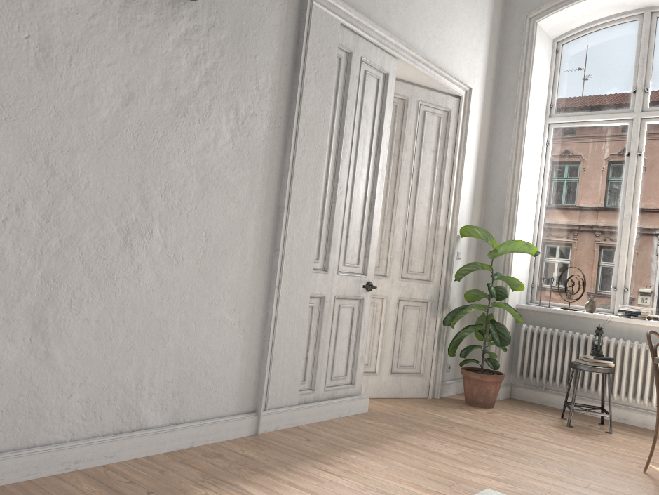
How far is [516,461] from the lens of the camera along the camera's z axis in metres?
3.98

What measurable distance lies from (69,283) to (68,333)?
0.24 metres

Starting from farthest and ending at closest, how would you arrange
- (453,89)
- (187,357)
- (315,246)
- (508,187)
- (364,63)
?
1. (508,187)
2. (453,89)
3. (364,63)
4. (315,246)
5. (187,357)

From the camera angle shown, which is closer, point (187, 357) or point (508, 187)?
point (187, 357)

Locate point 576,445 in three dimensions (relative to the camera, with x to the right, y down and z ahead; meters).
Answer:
(1.82, 1.46, 4.58)

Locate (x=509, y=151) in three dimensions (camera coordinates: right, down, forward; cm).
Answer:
(180, -96, 623)

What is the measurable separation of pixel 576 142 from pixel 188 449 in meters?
4.88

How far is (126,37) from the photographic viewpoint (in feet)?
10.1

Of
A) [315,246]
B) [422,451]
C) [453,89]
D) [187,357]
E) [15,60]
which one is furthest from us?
[453,89]

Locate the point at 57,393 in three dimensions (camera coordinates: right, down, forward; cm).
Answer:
(-128, 69, 292)

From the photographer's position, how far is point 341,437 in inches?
161

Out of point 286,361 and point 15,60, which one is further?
point 286,361

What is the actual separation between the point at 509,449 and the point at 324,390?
1346 millimetres

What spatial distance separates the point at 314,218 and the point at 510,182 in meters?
2.71

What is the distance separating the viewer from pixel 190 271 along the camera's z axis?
3479mm

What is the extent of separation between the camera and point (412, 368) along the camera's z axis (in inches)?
223

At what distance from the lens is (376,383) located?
17.9ft

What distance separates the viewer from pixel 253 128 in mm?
3781

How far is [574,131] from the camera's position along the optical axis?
6.35 meters

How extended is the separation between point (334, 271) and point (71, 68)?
7.51 feet

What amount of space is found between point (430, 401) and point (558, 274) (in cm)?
193

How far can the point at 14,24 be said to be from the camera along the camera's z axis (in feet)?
8.72
